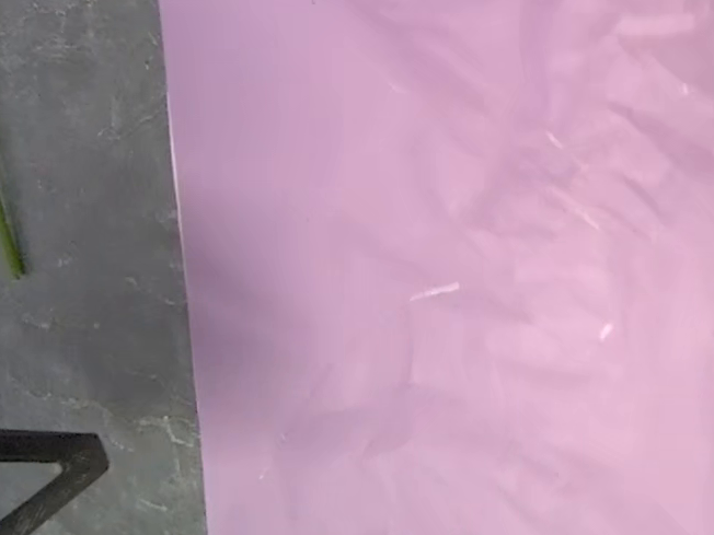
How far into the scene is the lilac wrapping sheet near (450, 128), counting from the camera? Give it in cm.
23.8
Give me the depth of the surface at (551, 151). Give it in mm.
210
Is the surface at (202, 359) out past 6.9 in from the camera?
Yes.
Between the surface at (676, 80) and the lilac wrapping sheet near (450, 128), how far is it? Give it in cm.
8.0
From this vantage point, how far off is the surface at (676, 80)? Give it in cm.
17.7
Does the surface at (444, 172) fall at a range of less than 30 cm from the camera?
Yes.
